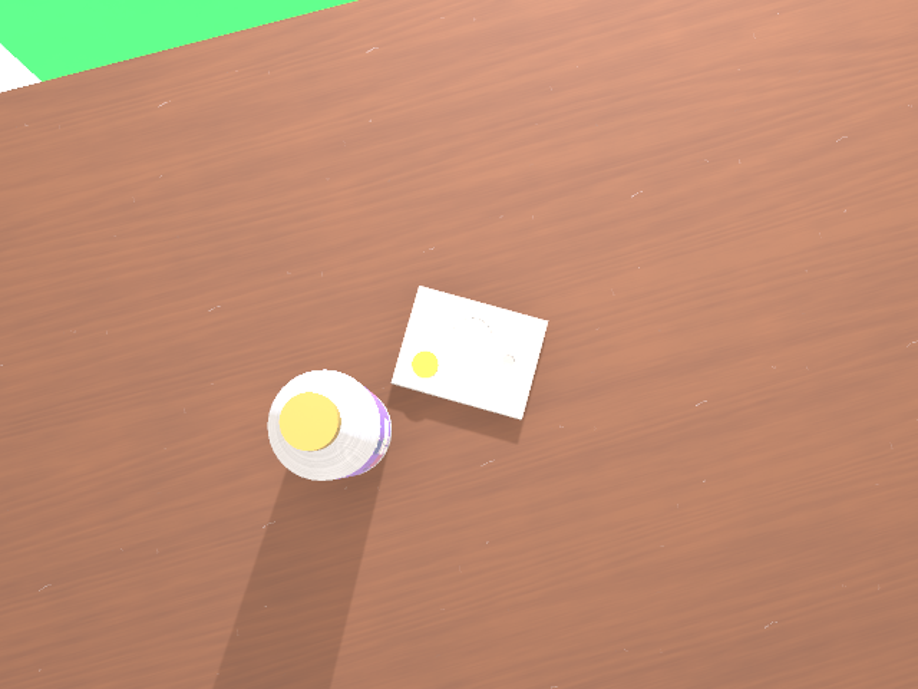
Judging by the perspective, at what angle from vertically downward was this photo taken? approx. 7°
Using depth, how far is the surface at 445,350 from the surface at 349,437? approx. 14.9 centimeters
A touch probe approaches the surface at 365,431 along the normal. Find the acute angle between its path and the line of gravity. approx. 61°
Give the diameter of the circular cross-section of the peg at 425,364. approx. 1.8 centimeters
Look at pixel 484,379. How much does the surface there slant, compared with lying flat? approx. 0°
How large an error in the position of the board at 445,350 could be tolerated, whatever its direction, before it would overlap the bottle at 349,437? approx. 1.4 centimeters
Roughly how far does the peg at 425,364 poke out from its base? approx. 0.8 centimeters
